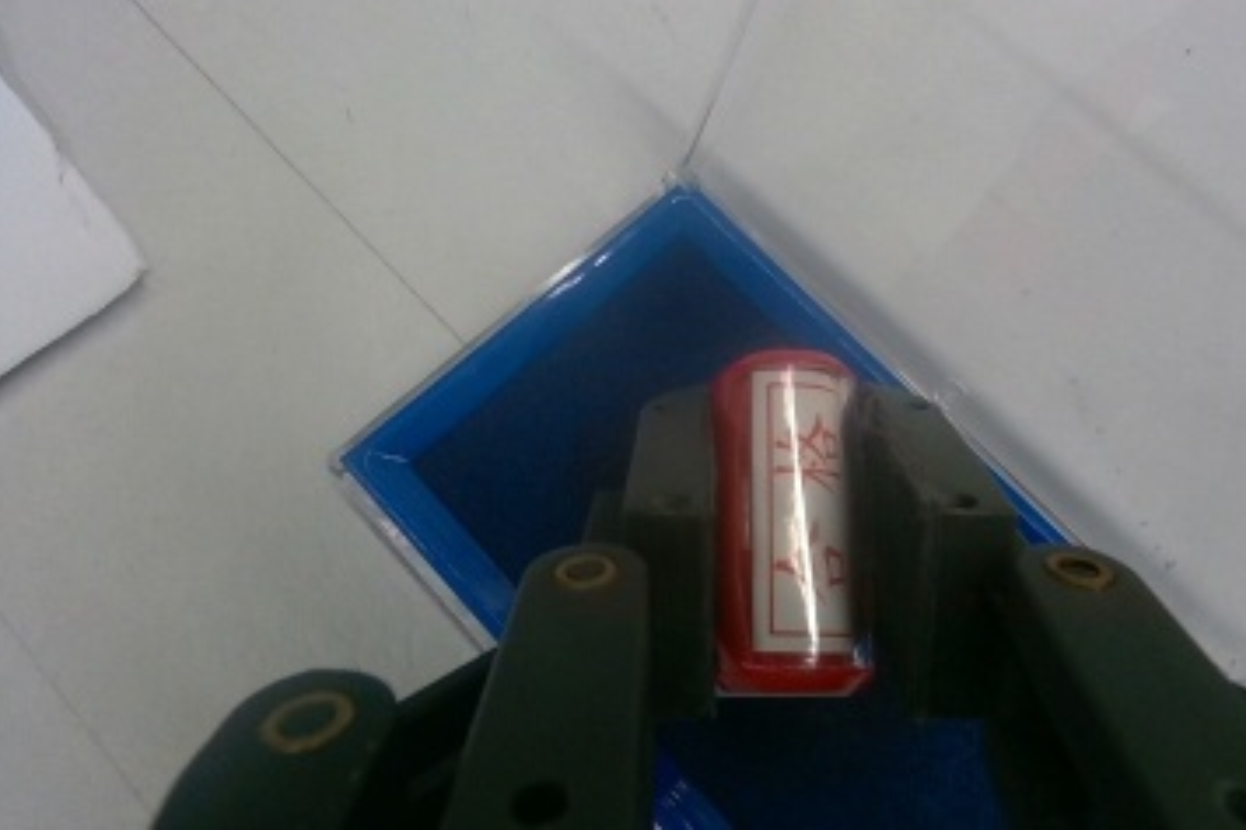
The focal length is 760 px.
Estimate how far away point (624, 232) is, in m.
0.146
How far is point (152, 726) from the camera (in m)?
0.131
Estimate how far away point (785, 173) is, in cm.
17.1
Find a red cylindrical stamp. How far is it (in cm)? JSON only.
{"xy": [782, 393], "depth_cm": 9.4}
